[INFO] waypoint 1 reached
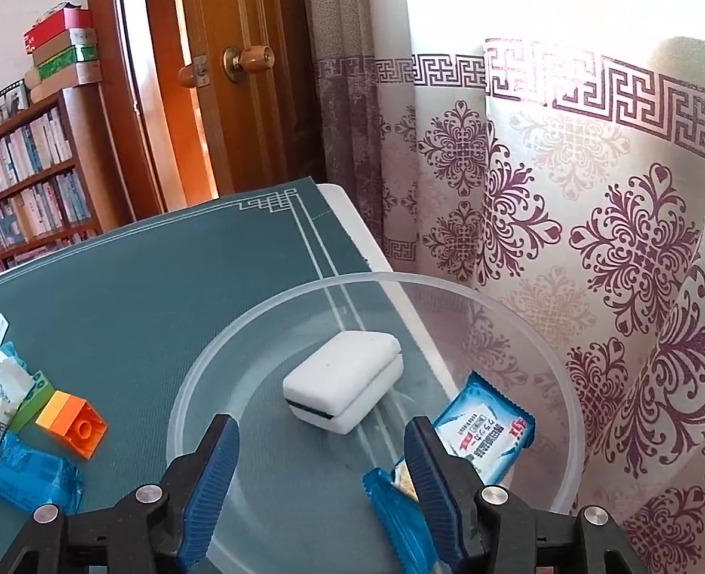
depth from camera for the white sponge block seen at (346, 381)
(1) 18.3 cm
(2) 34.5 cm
1

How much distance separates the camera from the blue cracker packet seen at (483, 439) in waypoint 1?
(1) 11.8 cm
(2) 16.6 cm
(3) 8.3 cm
2

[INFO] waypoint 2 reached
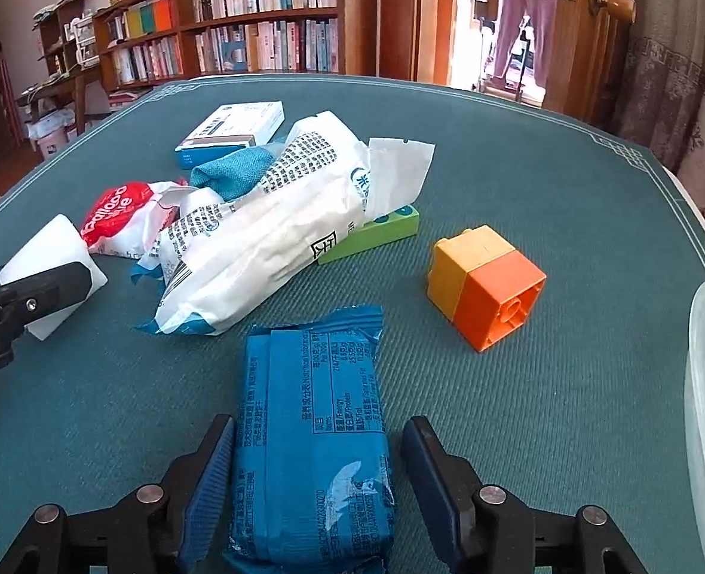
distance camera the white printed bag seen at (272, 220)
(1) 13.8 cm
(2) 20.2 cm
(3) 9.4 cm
1

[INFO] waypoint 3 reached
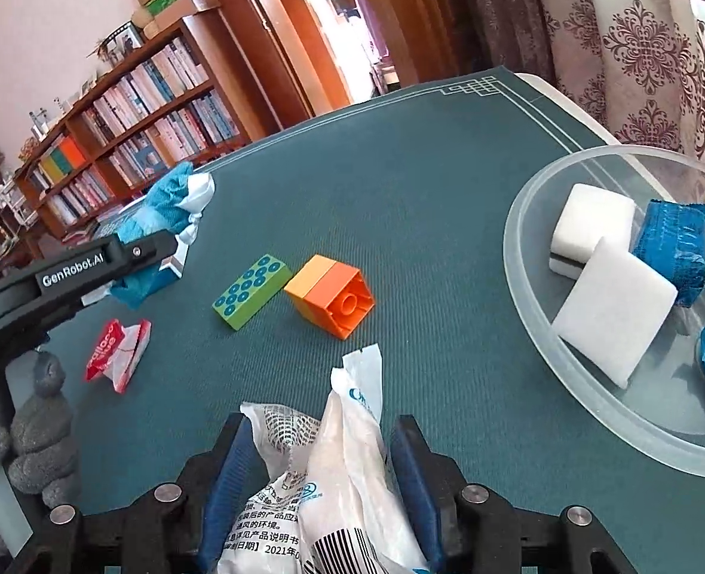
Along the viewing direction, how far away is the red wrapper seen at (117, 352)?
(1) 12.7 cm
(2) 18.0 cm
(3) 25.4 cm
3

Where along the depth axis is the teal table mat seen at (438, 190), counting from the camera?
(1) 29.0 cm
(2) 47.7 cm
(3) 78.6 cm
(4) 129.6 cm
1

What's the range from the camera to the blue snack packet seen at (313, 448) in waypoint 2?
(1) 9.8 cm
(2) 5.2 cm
1

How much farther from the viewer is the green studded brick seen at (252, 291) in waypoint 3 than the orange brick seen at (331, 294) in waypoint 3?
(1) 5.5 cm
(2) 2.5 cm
1

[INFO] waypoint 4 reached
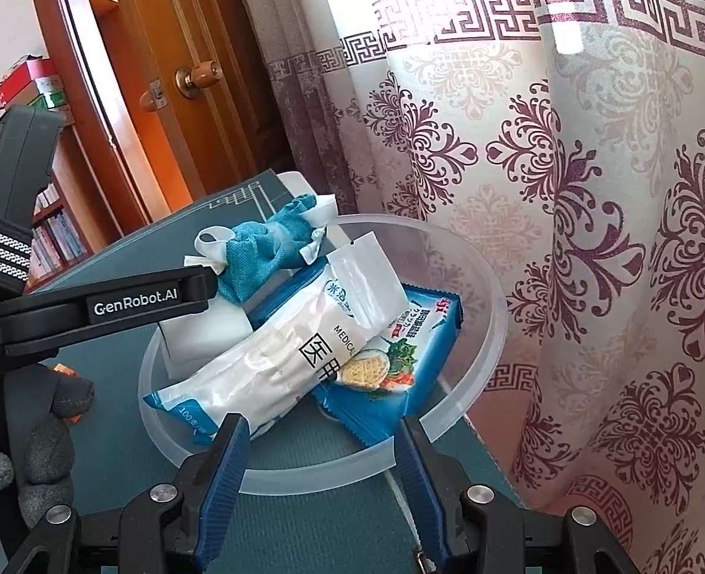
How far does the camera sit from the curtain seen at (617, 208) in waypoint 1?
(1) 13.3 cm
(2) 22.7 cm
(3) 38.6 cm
2

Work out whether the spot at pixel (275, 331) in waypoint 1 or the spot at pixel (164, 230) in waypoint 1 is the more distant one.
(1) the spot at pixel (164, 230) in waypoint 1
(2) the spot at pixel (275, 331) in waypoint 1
1

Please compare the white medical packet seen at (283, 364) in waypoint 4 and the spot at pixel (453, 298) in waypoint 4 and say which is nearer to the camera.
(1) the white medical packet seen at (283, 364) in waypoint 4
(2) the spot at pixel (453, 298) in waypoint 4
1

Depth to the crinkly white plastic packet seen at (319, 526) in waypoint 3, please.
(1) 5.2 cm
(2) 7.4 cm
2

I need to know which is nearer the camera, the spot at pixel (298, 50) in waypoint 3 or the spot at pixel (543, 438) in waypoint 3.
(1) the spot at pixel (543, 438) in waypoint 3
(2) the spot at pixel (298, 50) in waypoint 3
1

